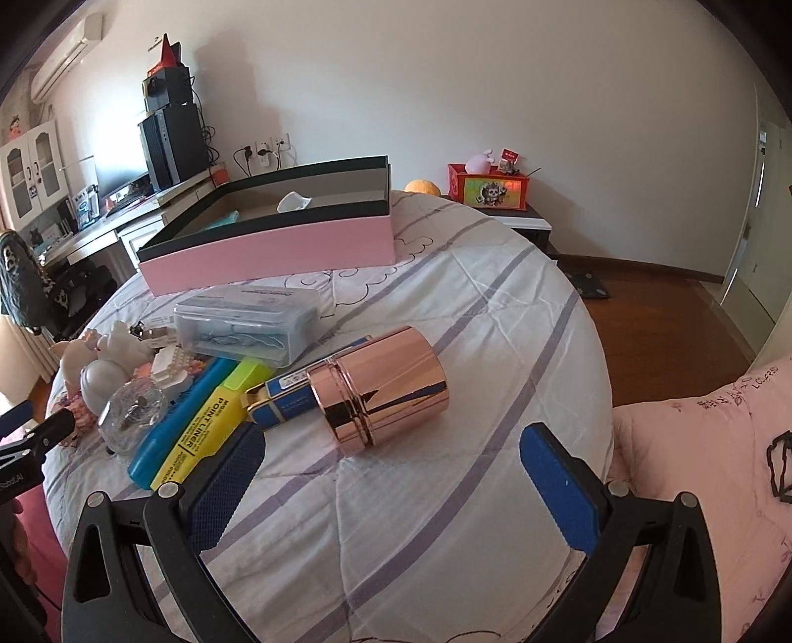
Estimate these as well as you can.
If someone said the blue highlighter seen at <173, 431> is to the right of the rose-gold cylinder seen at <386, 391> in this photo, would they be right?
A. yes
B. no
B

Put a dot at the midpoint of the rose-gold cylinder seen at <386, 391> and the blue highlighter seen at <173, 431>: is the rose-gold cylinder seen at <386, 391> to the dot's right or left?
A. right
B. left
A

